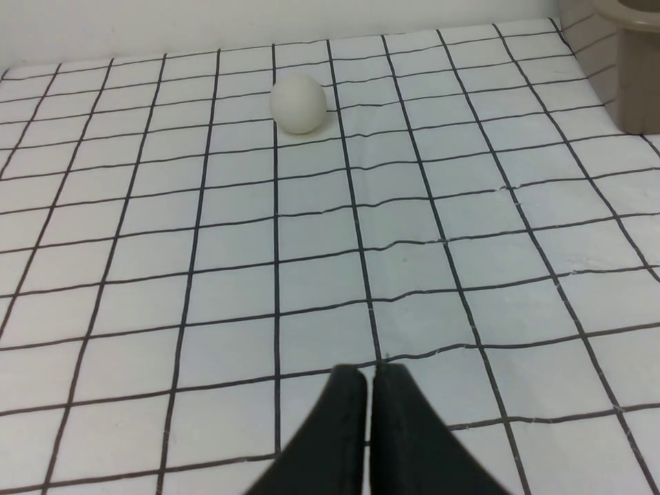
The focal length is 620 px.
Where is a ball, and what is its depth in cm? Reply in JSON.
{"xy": [299, 105], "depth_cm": 42.2}
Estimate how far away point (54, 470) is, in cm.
25.7
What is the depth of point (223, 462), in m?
0.255
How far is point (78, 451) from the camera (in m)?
0.263
